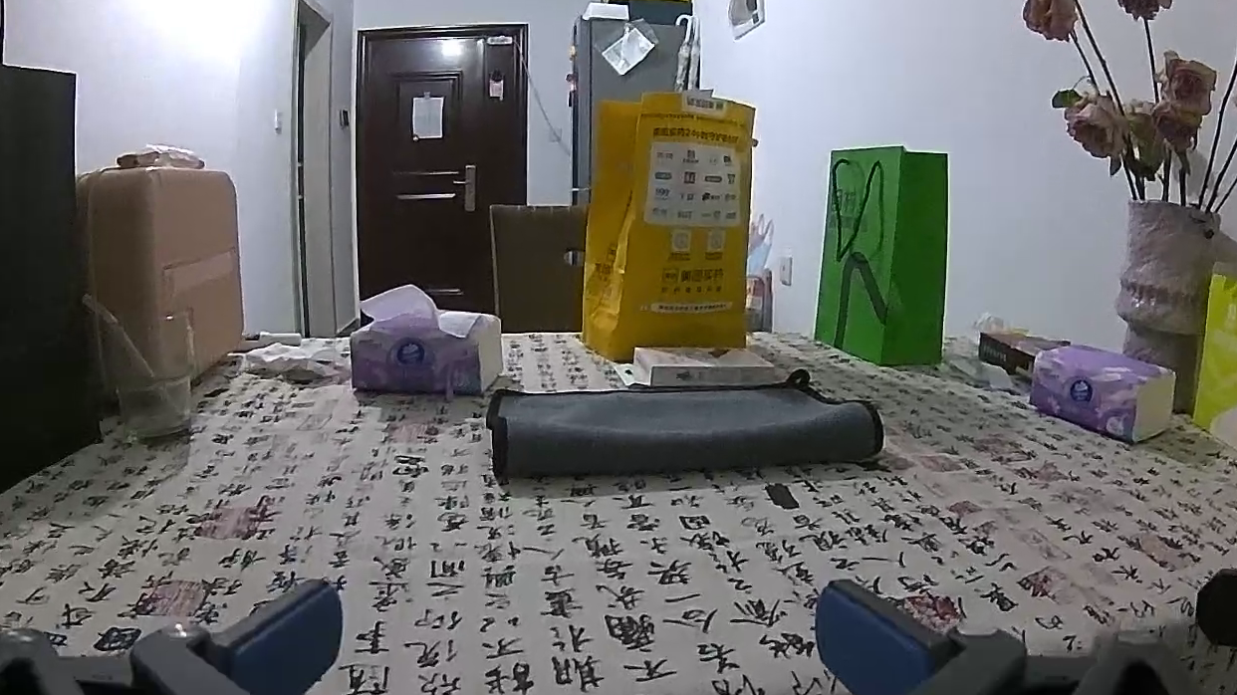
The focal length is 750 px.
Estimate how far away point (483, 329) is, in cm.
73.3
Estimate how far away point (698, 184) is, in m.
0.80
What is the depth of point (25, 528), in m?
0.39
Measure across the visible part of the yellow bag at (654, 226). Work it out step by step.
Physical span ≈ 19.8 cm
Endpoints: (587, 224), (748, 230)
Span in the image = √((748 - 587)² + (230 - 224)²) = 161 px
